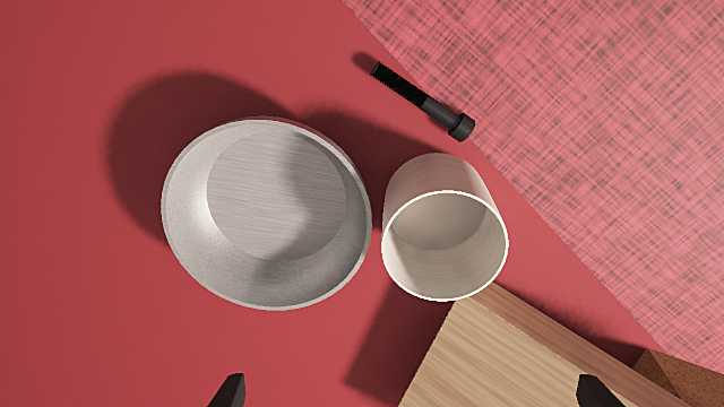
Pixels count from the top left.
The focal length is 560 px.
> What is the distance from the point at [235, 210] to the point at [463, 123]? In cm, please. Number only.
12.1
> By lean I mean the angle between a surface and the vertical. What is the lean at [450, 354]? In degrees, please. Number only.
60
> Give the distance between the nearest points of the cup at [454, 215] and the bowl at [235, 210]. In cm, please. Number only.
0.5
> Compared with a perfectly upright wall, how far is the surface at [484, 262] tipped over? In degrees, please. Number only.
1
